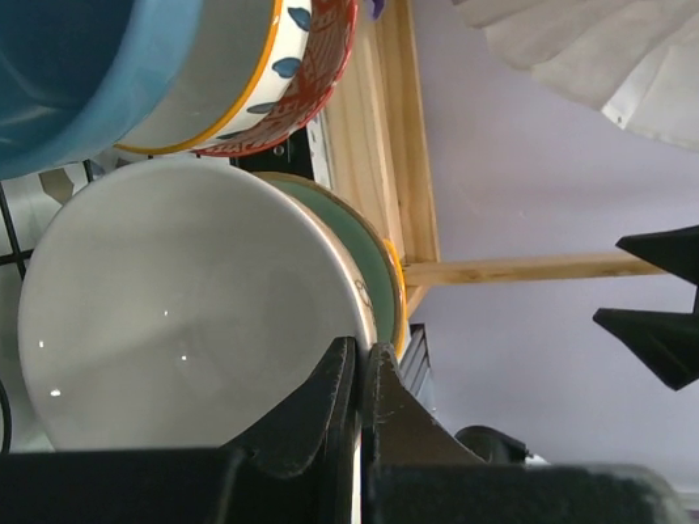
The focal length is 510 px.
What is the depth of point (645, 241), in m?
0.442
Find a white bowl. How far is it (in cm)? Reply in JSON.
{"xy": [187, 296], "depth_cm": 17.6}
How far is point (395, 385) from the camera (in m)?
0.107
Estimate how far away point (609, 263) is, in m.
0.533
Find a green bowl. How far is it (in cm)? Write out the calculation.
Location: (355, 232)
Opposite edges: (296, 175), (405, 323)
Size in pixels = sqrt((405 - 296)^2 + (323 - 175)^2) = 184 px
Physical size ≈ 8.1 cm
Depth = focal length * physical size / size in pixels = 510 * 8.1 / 184 = 22.5 cm
